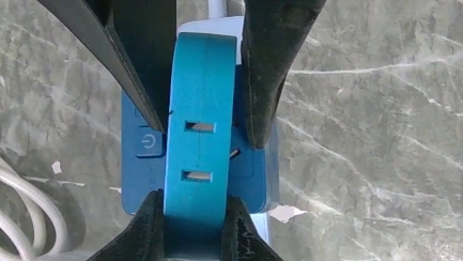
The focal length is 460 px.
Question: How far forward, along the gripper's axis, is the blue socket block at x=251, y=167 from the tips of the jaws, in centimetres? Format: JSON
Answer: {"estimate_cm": 1.1}

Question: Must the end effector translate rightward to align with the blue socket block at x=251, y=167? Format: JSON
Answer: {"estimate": true}

